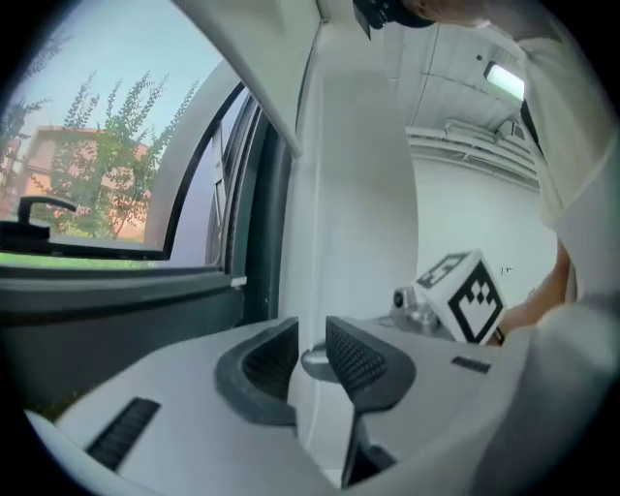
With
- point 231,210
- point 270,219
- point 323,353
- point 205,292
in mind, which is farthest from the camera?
point 270,219

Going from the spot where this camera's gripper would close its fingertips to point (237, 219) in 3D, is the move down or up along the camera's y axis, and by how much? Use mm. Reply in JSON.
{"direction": "up", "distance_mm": 93}

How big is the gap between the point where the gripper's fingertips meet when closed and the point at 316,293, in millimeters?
135

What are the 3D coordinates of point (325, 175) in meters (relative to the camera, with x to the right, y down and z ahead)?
(0.028, -0.129, 0.249)

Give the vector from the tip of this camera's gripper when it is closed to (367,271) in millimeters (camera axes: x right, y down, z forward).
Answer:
(82, -13, 112)

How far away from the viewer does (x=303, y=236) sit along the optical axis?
254 millimetres

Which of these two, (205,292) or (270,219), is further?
(270,219)

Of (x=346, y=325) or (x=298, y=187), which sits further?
(x=298, y=187)

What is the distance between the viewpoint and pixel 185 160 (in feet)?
0.795

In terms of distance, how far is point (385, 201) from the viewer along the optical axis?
218 mm

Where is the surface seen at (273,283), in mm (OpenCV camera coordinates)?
(-62, 61, 235)

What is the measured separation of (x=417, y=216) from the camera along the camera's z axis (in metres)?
0.203

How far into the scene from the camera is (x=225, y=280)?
0.180m

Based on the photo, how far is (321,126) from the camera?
10.20 inches

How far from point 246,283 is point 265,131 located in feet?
0.935

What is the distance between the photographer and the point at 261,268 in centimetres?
23.0

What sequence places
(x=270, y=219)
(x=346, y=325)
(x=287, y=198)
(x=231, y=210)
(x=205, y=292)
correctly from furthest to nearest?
(x=287, y=198) → (x=270, y=219) → (x=231, y=210) → (x=205, y=292) → (x=346, y=325)

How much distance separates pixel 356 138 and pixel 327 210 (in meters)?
0.158

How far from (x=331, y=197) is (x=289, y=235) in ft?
0.334

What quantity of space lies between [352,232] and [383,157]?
150 millimetres

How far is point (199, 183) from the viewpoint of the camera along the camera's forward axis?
28.0 cm

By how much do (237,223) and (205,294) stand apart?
108 millimetres

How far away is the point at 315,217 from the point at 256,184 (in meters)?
0.123

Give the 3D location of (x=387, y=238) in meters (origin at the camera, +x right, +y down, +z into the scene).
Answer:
(0.120, -0.012, 0.215)

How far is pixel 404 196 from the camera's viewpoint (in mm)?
209

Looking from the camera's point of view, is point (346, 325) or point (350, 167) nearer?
point (346, 325)

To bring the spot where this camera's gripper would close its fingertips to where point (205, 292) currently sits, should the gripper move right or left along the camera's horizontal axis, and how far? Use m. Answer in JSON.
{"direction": "left", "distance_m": 0.142}
